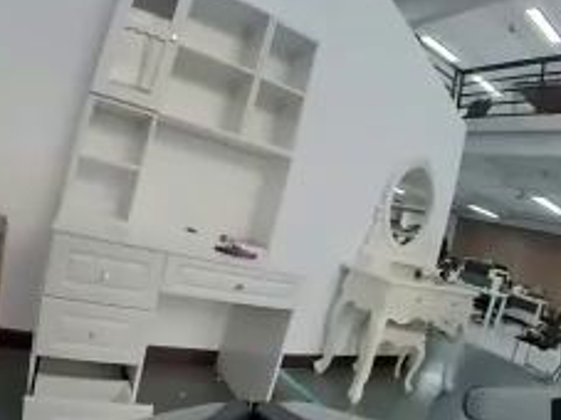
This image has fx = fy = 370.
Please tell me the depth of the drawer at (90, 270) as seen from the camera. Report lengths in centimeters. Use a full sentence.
Relative to the camera, the drawer at (90, 270) sits at a depth of 117.0 centimeters.
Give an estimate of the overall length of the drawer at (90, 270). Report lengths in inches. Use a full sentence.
Taking its longest dimension, the drawer at (90, 270) measures about 14.6 inches.
